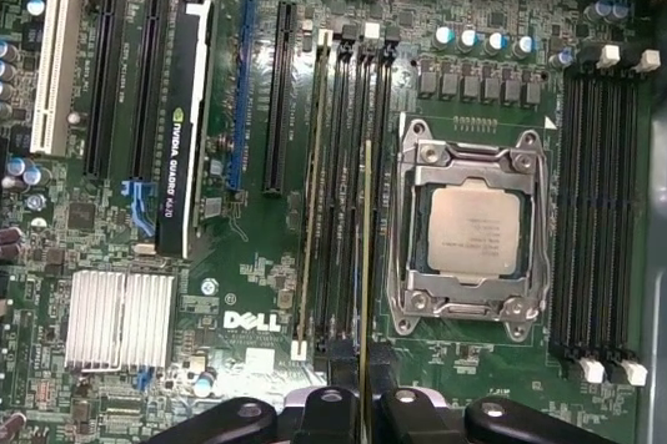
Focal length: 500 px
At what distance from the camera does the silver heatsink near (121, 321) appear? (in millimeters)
about 219 millimeters

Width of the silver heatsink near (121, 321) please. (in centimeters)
about 4.4 centimeters

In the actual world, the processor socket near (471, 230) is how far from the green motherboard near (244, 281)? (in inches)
about 4.3 inches

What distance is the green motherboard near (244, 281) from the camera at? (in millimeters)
about 233 millimeters

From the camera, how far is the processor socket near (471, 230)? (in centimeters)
about 23.3 centimeters

